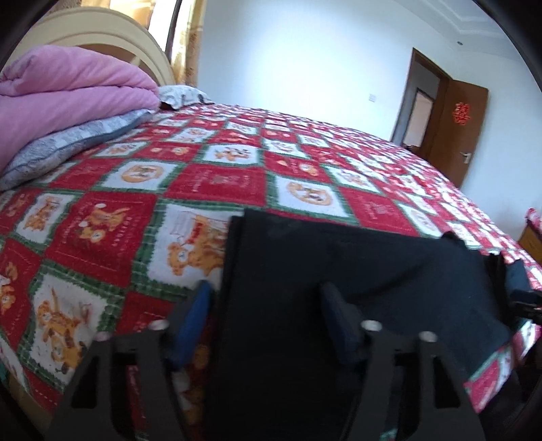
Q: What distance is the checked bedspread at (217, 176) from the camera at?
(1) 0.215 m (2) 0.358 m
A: (1) 0.215 m
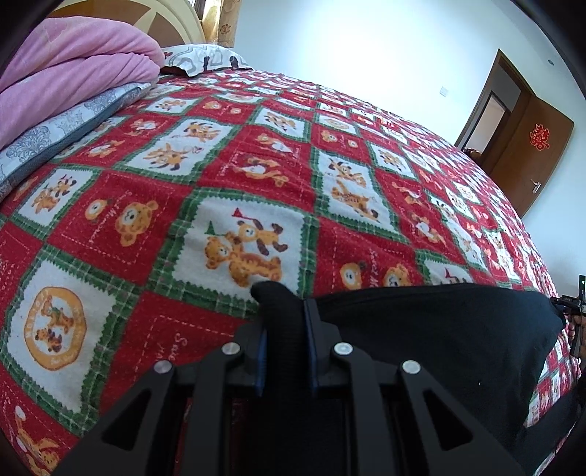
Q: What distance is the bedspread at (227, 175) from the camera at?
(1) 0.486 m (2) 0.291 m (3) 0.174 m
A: (3) 0.174 m
